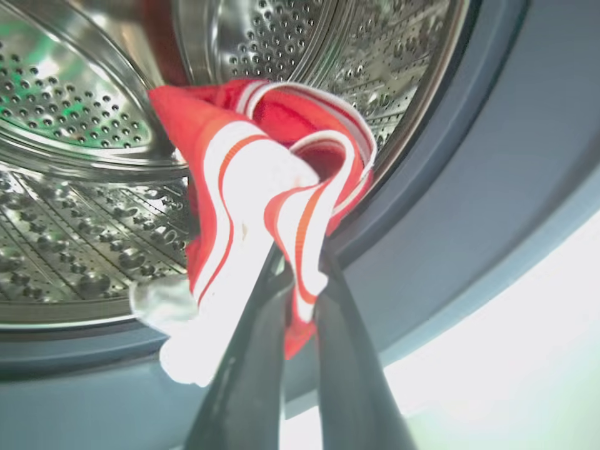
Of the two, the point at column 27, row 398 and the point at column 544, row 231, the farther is the point at column 27, row 398.
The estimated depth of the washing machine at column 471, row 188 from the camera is 151 millimetres.
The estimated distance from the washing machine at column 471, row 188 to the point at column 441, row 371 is 148 millimetres.
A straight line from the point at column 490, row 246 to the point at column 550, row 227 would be 26 millimetres long.
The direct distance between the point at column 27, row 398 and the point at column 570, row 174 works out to 254 millimetres.
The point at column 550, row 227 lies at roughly 119 millimetres from the camera.
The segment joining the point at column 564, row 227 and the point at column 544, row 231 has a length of 7 millimetres.
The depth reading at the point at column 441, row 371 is 225 millimetres.
